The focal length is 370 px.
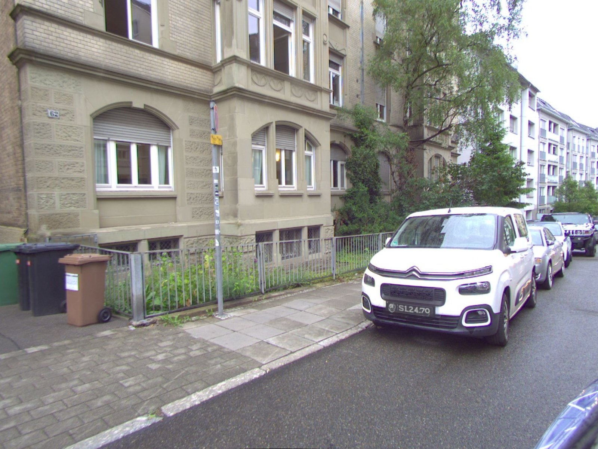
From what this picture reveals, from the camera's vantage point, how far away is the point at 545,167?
164 ft

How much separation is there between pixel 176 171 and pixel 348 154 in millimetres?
8582

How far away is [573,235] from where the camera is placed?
1423 cm

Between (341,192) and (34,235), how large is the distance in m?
11.0

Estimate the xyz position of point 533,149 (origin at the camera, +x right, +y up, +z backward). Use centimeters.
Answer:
(2510, 771, -4087)

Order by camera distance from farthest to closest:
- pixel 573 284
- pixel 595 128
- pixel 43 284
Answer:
pixel 595 128 → pixel 573 284 → pixel 43 284

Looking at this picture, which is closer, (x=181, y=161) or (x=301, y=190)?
(x=181, y=161)

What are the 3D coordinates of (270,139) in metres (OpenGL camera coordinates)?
(-0.81, 2.33, -10.53)

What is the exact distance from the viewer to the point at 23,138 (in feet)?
23.2

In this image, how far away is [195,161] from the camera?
9.63m

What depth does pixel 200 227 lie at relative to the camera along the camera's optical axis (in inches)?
387

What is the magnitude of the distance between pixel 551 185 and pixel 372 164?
48660 mm

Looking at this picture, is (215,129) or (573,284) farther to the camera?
(573,284)

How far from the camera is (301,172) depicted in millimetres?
11641

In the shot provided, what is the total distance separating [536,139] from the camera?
133ft

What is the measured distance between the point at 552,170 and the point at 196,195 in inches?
2282

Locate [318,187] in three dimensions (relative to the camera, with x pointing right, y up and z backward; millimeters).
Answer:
(664, 1203, -12428)

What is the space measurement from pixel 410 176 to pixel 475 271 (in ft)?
39.4

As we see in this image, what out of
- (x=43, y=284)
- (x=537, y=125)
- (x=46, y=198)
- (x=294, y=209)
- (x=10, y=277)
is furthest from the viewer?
(x=537, y=125)

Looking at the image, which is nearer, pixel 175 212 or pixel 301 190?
pixel 175 212

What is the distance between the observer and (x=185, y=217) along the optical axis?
9484mm

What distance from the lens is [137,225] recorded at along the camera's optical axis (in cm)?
851

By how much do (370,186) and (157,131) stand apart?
32.3 feet
